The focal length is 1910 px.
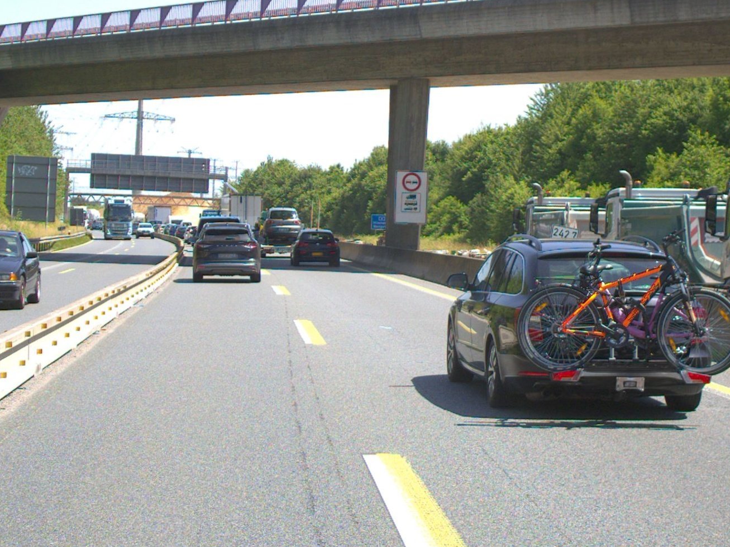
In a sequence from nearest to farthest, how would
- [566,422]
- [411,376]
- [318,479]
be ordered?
[318,479] → [566,422] → [411,376]

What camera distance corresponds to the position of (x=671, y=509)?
1050 centimetres

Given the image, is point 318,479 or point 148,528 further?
point 318,479

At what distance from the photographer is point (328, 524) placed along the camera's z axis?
32.2 ft

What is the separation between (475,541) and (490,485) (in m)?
2.03

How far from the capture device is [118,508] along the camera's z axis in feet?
33.4

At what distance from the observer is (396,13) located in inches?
2728

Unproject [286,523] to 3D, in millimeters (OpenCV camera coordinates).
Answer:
(-397, 1258, 9685)

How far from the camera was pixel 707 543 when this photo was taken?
9.36m

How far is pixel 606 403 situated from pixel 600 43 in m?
52.3

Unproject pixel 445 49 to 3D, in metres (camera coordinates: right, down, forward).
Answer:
(3.06, -8.41, 72.49)

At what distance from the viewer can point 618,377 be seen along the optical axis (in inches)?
542

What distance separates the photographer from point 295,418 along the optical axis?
15.1 metres

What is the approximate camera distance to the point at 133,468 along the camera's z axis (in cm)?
1184

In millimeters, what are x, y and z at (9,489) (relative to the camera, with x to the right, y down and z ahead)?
(-2019, 1224, 10843)

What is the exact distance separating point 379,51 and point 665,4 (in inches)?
737

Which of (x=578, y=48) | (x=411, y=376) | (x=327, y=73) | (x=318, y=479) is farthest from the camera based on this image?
(x=327, y=73)

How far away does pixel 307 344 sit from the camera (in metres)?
24.1

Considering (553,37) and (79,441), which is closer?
(79,441)

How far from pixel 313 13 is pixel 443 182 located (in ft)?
27.3

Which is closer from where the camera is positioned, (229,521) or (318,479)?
(229,521)

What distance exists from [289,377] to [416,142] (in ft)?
187

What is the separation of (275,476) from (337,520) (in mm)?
1644
